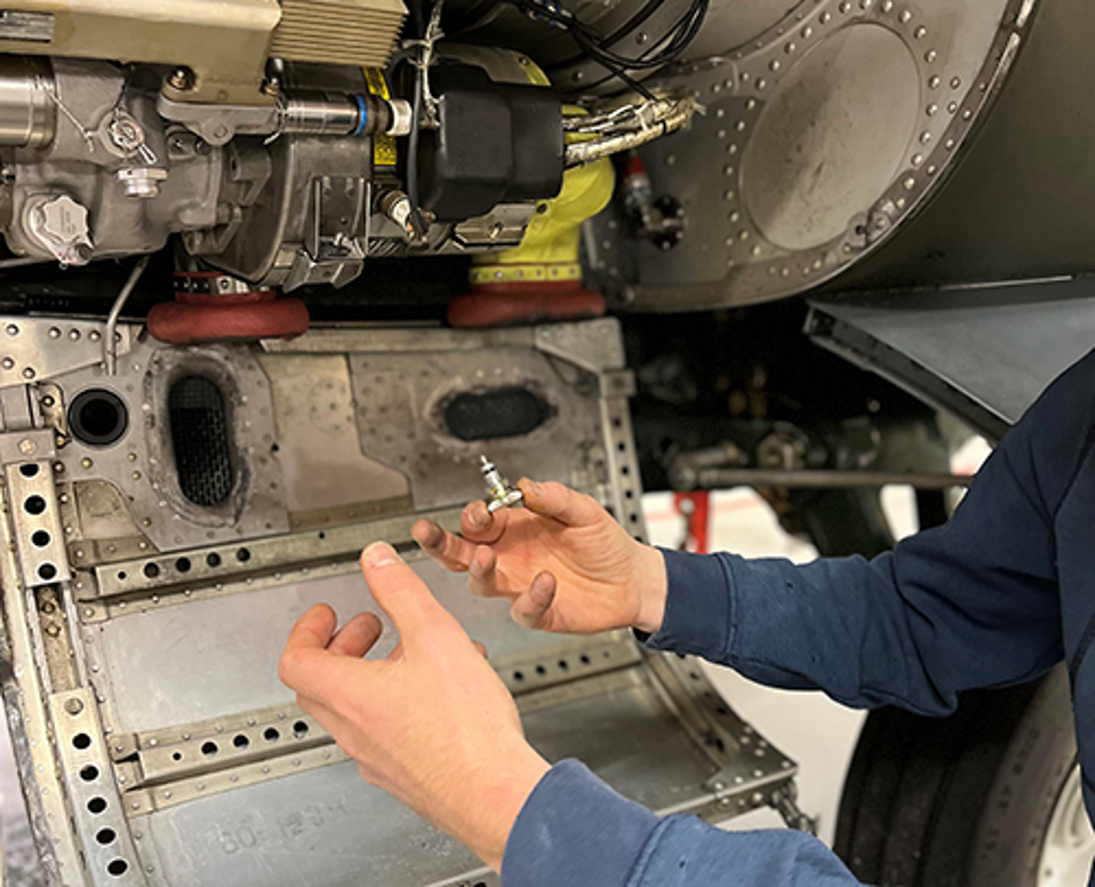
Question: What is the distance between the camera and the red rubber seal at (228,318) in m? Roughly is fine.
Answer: about 1.5 metres

